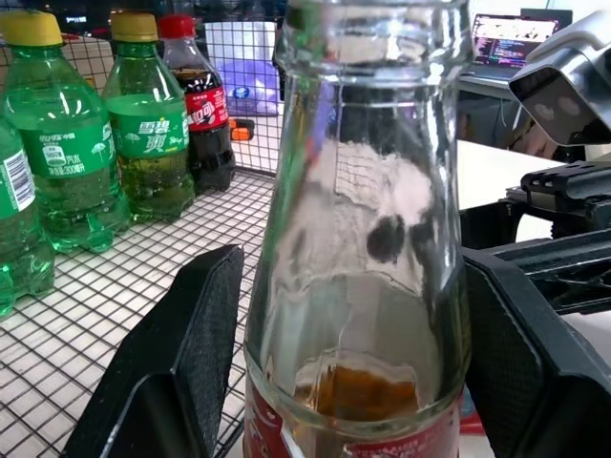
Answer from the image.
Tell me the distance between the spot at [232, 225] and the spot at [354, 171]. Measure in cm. 27.7 cm
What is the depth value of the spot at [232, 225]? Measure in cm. 33.6 cm
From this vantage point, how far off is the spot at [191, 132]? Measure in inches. 13.4 in
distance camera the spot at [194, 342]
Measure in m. 0.064 m
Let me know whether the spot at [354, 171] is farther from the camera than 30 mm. Yes
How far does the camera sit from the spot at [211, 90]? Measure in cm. 33.8 cm
